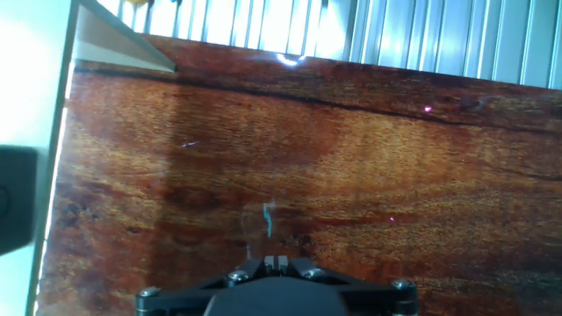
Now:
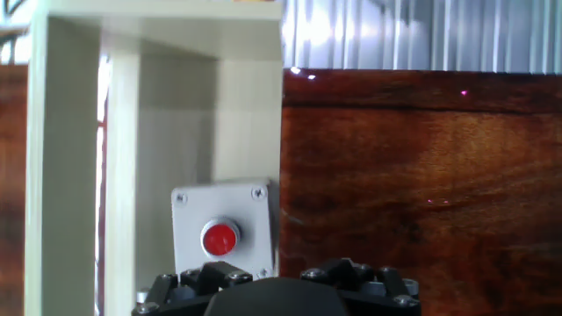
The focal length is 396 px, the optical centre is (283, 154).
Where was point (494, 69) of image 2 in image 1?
[420, 68]
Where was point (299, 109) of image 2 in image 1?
[190, 88]
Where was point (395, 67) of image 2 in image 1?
[303, 52]
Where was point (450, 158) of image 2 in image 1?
[356, 165]
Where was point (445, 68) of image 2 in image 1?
[362, 60]
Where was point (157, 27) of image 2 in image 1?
out of view
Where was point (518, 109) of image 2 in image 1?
[442, 117]
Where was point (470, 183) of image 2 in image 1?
[376, 197]
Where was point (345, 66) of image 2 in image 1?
[248, 45]
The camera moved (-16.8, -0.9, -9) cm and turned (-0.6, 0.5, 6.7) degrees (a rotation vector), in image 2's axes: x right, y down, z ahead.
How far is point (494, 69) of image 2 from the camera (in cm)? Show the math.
Match in image 1: (420, 68)
Lens distortion: small
Without the rotation = (420, 68) rotated by (0.6, -0.5, -6.7) degrees = (405, 49)
Parallax in x = 405 − 494 = -89 px
Pixels from centre = 405 − 283 = 122 px
Depth = (focal length × move right − pixels from centre × move ahead) / parallax = (396 × (-16.8) − 122 × (-9)) / (-89) = (-6652.8 − (-1098)) / (-89) = -5554.8 / (-89) = 62.4 cm
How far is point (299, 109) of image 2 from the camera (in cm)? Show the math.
Match in image 1: (190, 88)
Lens distortion: small
Without the rotation = (190, 88) rotated by (0.6, -0.5, -6.7) degrees = (179, 95)
Parallax in x = 179 − 299 = -120 px
Pixels from centre = 179 − 283 = -104 px
Depth = (focal length × move right − pixels from centre × move ahead) / parallax = (396 × (-16.8) − (-104) × (-9)) / (-120) = (-6652.8 − 936) / (-120) = -7588.8 / (-120) = 63.2 cm
